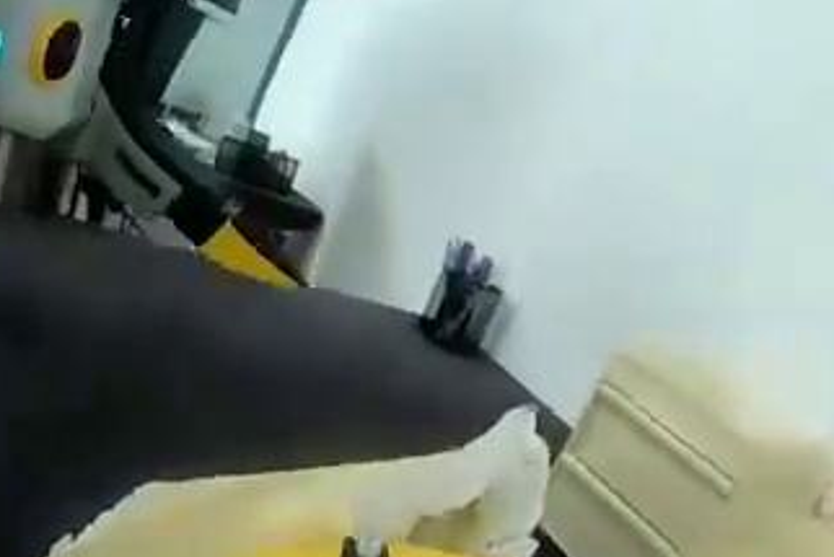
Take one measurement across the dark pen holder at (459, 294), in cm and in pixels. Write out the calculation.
Actual size ~ 9.2 cm
Edge pixels: (430, 300), (490, 326)
Apparent size = sqrt((490 - 430)**2 + (326 - 300)**2) = 65 px
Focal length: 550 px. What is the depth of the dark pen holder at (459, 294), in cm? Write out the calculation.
Depth = focal length * actual size / apparent size = 550 * 9.2 / 65 = 77.8 cm
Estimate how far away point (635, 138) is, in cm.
63.8
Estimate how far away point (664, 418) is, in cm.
31.6
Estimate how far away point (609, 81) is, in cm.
69.2
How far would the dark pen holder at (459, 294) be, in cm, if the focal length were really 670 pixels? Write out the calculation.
Depth = focal length * actual size / apparent size = 670 * 9.2 / 65 = 94.8 cm
